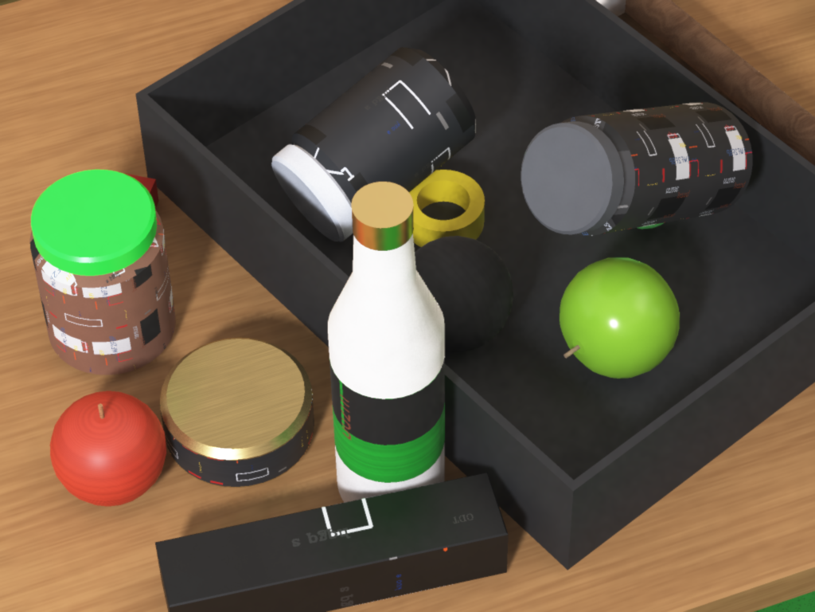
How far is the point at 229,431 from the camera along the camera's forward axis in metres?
1.317

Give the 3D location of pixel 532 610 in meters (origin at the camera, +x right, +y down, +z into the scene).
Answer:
(0.067, 0.163, 1.283)

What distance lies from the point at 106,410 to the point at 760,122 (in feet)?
1.517

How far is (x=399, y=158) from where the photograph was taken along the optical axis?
1400 millimetres

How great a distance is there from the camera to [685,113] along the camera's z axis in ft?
4.439

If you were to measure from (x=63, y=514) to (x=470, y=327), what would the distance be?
0.249 metres

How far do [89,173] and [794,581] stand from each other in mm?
451

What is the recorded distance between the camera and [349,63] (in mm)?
1540

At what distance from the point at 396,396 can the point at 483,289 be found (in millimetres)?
138

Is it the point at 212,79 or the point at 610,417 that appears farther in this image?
the point at 212,79

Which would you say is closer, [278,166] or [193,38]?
[278,166]

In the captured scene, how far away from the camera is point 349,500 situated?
1320 millimetres

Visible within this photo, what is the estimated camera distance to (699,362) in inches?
54.46

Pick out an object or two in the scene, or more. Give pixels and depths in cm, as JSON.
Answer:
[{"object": "jar", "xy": [102, 272], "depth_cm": 131.4}]

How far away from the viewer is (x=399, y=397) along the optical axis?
123.0cm

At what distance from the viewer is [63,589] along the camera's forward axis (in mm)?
1295

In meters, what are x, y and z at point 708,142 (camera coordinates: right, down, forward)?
(0.169, -0.092, 1.346)

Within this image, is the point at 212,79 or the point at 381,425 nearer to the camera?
the point at 381,425
